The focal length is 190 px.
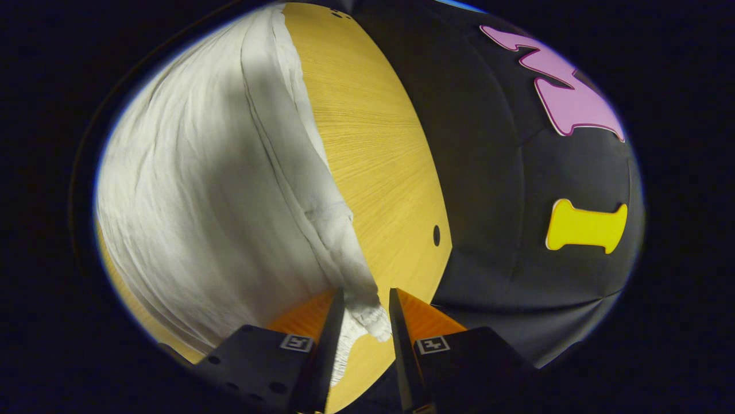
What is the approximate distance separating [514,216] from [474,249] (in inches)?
7.99

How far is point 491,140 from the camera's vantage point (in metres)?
0.323

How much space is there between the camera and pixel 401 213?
28.4cm

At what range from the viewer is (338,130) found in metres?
0.198

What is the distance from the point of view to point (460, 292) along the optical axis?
545mm

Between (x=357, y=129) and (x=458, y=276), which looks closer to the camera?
(x=357, y=129)

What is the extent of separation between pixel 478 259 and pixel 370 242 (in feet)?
1.650

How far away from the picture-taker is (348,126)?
212mm

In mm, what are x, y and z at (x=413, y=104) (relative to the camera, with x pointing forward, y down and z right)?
(410, -330, 120)

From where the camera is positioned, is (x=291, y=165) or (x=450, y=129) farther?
(x=450, y=129)

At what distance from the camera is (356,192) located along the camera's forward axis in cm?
20.9

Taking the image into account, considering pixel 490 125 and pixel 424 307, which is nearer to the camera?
pixel 424 307

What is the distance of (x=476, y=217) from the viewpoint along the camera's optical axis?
466mm

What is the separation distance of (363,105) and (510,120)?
314mm

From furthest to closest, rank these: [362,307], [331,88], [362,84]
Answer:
[362,84] → [331,88] → [362,307]

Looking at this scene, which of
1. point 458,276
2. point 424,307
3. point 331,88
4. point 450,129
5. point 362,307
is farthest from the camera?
point 458,276

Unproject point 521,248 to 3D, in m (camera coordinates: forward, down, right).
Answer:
(0.393, 0.120, 0.445)

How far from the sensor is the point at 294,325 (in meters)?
0.078

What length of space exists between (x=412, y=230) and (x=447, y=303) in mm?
489

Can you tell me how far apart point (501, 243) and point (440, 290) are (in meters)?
0.298

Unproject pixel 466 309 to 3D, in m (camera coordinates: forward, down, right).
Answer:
(0.520, 0.405, 0.359)

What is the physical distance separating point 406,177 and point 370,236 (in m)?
0.156

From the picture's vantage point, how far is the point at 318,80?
0.581ft
